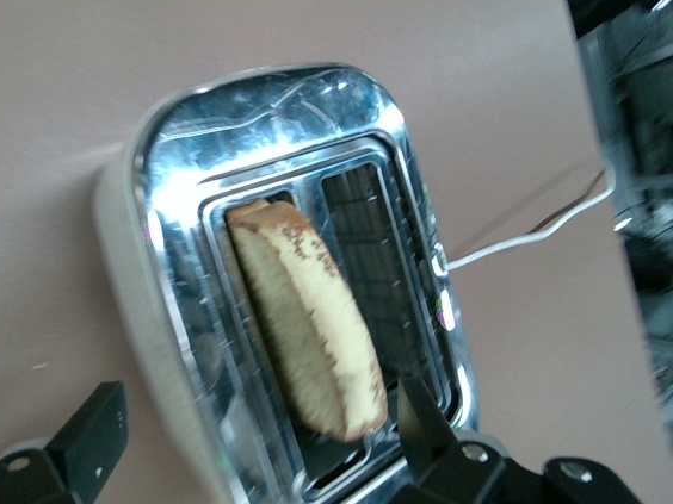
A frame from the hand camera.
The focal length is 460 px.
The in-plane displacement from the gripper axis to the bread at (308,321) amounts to 1.6 cm to the right and 2.2 cm up.
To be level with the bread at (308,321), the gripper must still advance 0.8 cm.
